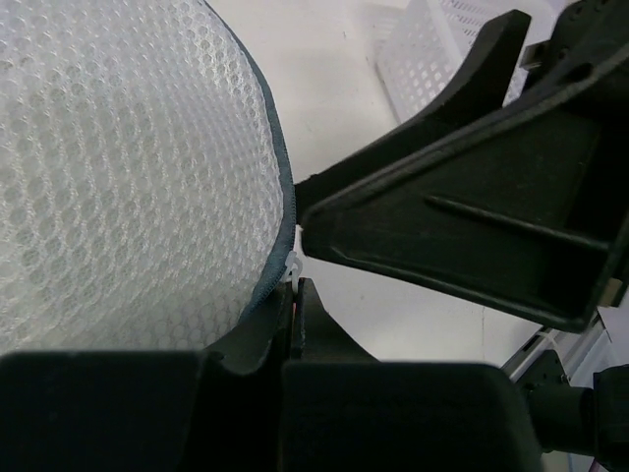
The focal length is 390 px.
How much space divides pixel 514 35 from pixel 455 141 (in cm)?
8.0

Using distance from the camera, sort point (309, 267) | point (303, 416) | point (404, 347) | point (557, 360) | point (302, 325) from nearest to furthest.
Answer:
point (303, 416), point (302, 325), point (309, 267), point (404, 347), point (557, 360)

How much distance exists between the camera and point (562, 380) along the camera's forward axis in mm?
467

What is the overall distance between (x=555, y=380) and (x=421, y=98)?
0.37 m

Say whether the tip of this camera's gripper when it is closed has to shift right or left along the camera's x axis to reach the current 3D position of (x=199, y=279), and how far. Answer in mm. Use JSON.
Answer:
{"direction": "left", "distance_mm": 25}

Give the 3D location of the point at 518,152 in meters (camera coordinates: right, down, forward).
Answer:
(0.056, -0.023, 0.104)

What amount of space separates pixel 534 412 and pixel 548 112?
390 millimetres

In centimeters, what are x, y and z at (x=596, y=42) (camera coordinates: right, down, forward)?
(7.2, -5.0, 9.7)

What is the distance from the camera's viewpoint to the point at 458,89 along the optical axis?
0.15 meters

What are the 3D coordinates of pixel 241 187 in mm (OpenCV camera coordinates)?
(-21, -15, 114)

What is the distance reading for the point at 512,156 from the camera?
0.10 m

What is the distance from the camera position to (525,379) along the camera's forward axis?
426 millimetres

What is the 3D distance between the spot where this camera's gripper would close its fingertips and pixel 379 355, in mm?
204

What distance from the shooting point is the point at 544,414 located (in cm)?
38.0

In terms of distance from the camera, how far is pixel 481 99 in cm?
14.8

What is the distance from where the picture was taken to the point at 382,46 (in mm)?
450

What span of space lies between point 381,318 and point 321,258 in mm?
247

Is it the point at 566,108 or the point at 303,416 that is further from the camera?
the point at 566,108

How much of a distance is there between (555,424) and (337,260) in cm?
39.1

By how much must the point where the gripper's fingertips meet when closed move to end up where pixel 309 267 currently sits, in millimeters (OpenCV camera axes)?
(3, 6, 157)

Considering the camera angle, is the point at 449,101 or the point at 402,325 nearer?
the point at 449,101

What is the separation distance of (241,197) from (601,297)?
10.4 cm

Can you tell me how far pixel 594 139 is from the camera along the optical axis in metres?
0.10

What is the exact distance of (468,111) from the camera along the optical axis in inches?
5.83

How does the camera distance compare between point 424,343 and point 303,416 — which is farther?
point 424,343

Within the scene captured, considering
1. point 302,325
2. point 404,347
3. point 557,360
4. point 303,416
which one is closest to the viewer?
point 303,416

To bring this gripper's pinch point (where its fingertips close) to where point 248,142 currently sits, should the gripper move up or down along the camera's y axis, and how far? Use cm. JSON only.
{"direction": "up", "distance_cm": 4.7}
